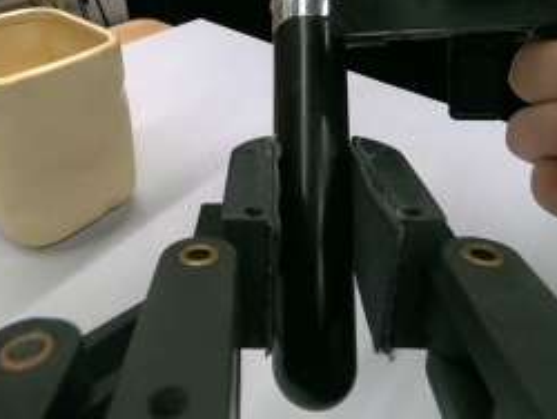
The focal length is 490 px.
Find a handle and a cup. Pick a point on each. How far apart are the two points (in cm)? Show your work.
Handle: at (315, 219), depth ≈ 8.8 cm
Cup: at (30, 134), depth ≈ 23.3 cm
Gap across the image ≈ 12.4 cm
Depth gap = 23.3 − 8.8 = 14.5 cm
Distance = √(gap across the image² + depth gap²) = √(12.4² + 14.5²) = 19.1 cm
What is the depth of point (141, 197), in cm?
32.3
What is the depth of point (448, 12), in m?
0.085
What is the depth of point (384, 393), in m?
0.219
